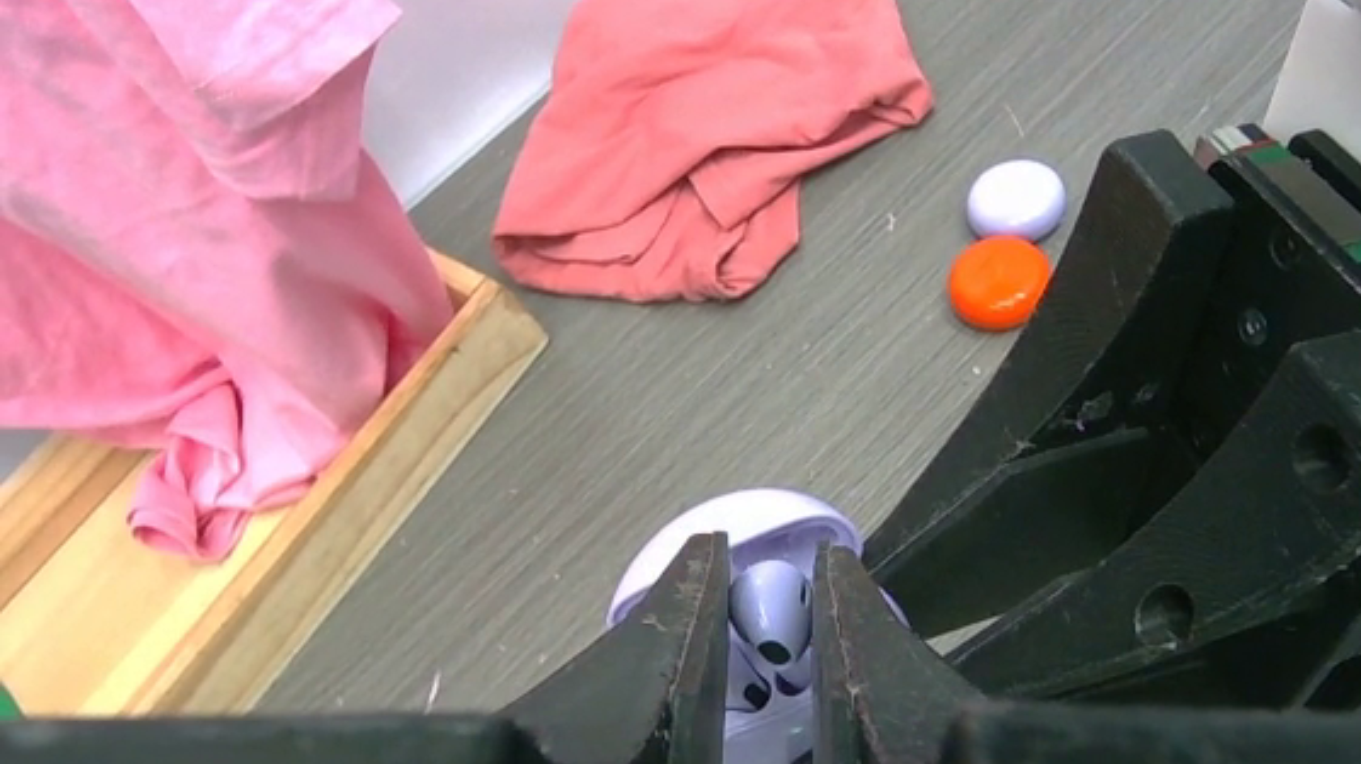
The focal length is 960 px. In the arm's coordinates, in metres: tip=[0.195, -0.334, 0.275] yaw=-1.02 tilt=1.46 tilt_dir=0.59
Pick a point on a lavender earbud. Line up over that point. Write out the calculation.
Lavender earbud: at (772, 609)
Going straight down, the gripper lands at: (763, 562)
Error right in the image ≈ 0.001 m
Error up in the image ≈ -0.008 m
Image right, in the arm's axes = (cos(yaw), sin(yaw)) = (cos(-1.02), sin(-1.02)) = (0.523, -0.852)
Image up, in the arm's axes = (-sin(yaw), cos(yaw)) = (0.852, 0.523)
Move = error right * image right + error up * image up = 0.001 * (0.523, -0.852) + (-0.008) * (0.852, 0.523) = (-0.006, -0.005) m
New position = tip + move = (0.195, -0.334) + (-0.006, -0.005) = (0.189, -0.339) m
Distance to move = sqrt((-0.006)^2 + (-0.005)^2) = 0.008 m
Lined up to begin with (within 0.02 m)? 0.008 < 0.02, so yes
